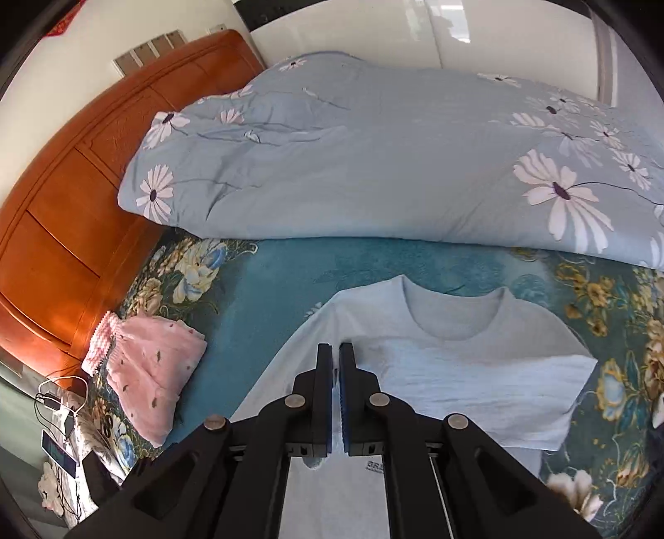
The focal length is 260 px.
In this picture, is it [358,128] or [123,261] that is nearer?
[358,128]

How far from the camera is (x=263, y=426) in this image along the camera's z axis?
0.067 metres

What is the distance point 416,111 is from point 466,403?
2.251 feet

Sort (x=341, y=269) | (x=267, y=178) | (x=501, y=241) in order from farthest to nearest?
(x=267, y=178), (x=341, y=269), (x=501, y=241)

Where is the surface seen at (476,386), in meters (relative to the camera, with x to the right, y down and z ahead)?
(0.173, 0.119, 0.253)

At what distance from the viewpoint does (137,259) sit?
2.338ft

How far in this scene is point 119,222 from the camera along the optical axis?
620 millimetres

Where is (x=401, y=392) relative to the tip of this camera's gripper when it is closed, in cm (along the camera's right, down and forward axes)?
(8.4, 9.2, 15.4)

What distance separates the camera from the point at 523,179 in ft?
1.013

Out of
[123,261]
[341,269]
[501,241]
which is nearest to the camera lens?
[501,241]

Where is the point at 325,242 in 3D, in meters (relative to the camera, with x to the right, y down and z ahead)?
(-0.011, -0.081, 0.467)

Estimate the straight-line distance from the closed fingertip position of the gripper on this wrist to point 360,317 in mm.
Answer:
230

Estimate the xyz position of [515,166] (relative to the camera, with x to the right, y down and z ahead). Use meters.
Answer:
(0.326, -0.213, 0.329)

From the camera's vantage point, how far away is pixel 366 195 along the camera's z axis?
417 mm

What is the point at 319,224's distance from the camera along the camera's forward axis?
45.3 cm

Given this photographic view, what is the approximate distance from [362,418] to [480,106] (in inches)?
31.35

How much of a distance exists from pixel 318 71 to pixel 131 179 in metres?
0.807

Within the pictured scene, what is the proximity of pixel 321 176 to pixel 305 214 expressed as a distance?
102 millimetres

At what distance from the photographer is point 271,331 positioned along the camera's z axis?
405 millimetres

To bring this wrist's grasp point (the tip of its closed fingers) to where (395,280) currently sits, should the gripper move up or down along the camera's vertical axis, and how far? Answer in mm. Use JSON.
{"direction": "up", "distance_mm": 45}

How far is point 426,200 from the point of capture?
1.193 feet

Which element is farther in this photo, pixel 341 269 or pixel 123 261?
pixel 123 261

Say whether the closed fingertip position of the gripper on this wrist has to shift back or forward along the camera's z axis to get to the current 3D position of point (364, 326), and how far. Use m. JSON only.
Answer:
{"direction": "forward", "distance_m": 0.220}

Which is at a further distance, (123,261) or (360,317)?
(123,261)

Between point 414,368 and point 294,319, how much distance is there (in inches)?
7.93

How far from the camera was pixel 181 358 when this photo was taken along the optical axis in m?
0.377

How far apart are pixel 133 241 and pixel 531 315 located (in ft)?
3.510
